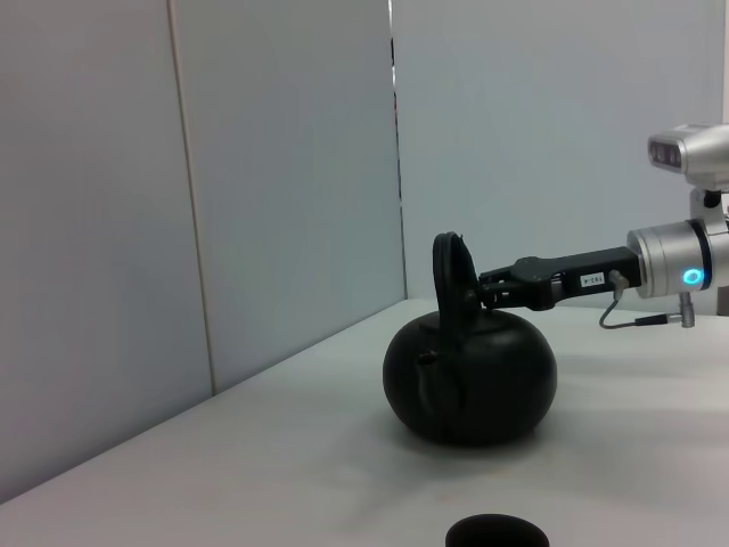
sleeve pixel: Sleeve not found.
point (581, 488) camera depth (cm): 44.9
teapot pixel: (469, 377)
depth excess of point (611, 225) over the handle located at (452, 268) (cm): 34.1
